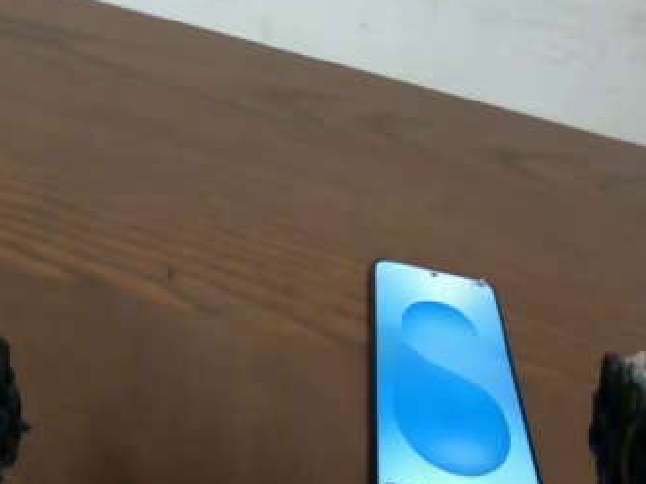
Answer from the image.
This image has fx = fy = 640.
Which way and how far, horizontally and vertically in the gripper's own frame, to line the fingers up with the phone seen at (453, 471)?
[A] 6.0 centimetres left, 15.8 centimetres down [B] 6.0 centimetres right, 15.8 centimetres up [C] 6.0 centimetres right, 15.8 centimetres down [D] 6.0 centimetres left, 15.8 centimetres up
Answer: [C]
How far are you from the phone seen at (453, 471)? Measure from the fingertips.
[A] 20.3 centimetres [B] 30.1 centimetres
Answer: [A]
